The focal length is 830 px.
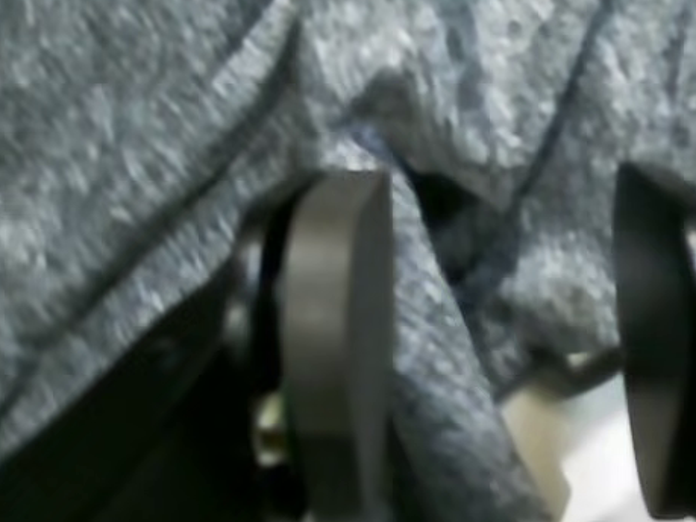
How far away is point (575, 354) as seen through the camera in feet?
0.427

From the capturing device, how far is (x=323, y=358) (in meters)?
0.084

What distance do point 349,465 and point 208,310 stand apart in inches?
0.85

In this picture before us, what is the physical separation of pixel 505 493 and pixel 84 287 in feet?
0.283

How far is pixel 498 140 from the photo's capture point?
12.9 centimetres

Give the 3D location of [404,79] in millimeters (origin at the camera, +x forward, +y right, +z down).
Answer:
(129, 9, -28)

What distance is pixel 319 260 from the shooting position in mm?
87

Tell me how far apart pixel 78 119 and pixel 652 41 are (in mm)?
107

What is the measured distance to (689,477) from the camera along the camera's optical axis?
3.46 inches

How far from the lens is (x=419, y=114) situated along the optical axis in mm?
129

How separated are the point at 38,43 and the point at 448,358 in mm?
106

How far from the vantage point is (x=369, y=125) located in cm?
13.2

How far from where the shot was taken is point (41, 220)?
16.6 cm

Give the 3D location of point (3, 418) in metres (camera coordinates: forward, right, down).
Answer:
(0.164, -0.061, 0.028)

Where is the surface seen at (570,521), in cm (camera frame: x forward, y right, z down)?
(12.5, 3.5, 4.0)

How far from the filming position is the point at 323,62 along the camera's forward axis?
132 mm

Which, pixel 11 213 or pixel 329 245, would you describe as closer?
pixel 329 245

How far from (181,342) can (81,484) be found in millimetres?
20

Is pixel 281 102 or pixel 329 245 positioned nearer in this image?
pixel 329 245

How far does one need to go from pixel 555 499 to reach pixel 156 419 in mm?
75
